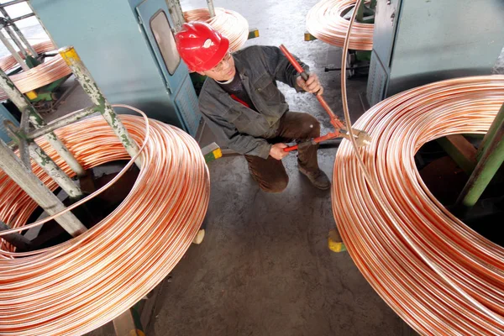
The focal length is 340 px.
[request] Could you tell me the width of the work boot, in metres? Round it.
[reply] 0.1m or so.
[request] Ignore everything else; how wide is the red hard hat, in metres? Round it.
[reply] Looks like 0.2m.
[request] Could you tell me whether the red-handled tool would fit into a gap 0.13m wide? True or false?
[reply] false
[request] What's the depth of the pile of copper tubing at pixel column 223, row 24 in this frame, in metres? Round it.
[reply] Close to 3.3m.
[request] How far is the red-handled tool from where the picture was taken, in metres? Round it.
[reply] 1.6m, roughly.
